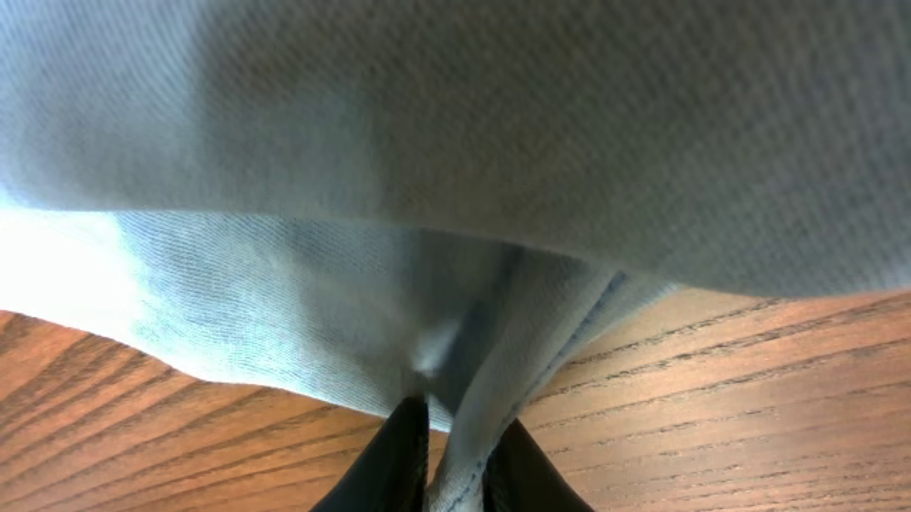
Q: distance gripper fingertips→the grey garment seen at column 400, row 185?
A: 63 millimetres.
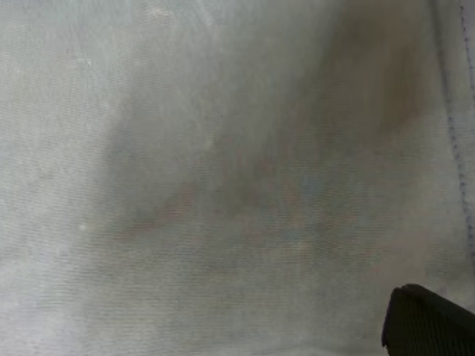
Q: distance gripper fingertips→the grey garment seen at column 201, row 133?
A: 64 millimetres.
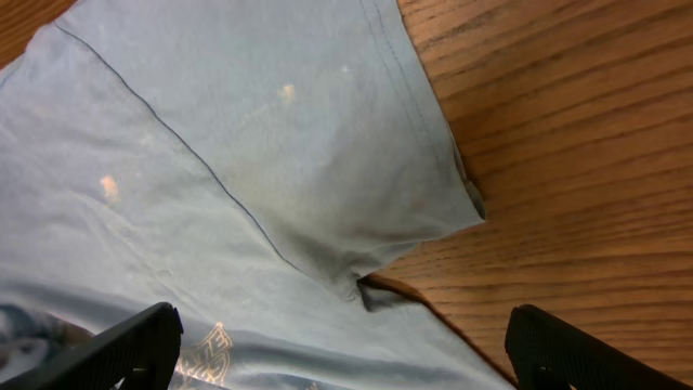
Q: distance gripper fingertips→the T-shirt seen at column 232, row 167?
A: 136 millimetres.
